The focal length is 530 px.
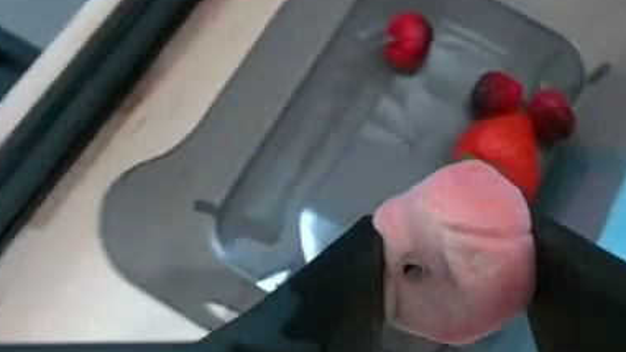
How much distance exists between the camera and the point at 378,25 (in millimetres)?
256

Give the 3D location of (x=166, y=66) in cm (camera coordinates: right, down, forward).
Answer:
(-6.7, -5.2, 26.2)

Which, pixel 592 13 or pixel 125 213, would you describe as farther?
pixel 592 13

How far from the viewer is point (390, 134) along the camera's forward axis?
247 millimetres

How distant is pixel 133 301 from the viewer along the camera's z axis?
0.246 meters

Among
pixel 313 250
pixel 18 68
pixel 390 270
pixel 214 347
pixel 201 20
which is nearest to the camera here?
pixel 214 347

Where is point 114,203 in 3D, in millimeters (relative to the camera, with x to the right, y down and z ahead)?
(-61, 8, 178)

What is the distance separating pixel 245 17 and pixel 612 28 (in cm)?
17.3

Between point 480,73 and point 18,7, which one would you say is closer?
point 480,73

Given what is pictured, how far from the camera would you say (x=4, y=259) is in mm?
254

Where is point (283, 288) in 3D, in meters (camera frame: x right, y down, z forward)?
(-0.004, 0.015, 0.075)

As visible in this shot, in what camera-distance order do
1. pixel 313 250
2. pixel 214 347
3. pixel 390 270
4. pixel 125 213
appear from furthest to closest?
pixel 313 250 > pixel 125 213 > pixel 390 270 > pixel 214 347

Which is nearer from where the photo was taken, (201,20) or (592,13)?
(592,13)

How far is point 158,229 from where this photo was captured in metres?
0.190

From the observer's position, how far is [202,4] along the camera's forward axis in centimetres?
26.6

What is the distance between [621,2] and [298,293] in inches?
8.24

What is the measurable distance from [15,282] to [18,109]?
0.244 feet

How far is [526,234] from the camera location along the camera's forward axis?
88mm

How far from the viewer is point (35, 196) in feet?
0.826

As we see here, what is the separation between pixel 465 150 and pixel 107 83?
6.27 inches

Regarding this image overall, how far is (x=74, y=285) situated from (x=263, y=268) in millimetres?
80

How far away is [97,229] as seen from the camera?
0.252 metres

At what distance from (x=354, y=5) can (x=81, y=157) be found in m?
0.144
